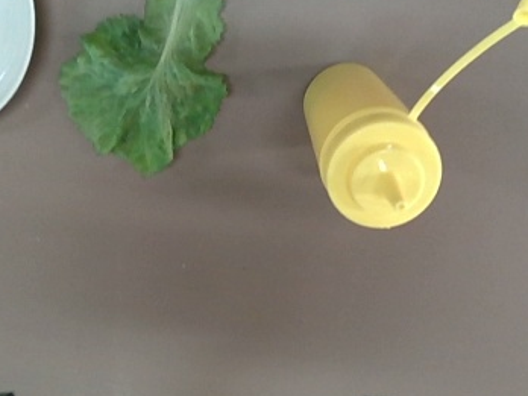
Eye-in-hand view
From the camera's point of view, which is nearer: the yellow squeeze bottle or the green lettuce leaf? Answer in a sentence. The yellow squeeze bottle and the green lettuce leaf differ in depth, and the closer of them is the yellow squeeze bottle.
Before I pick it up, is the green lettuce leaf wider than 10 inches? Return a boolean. false
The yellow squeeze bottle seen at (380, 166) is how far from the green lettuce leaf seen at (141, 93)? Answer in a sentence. The green lettuce leaf seen at (141, 93) and the yellow squeeze bottle seen at (380, 166) are 8.5 inches apart.
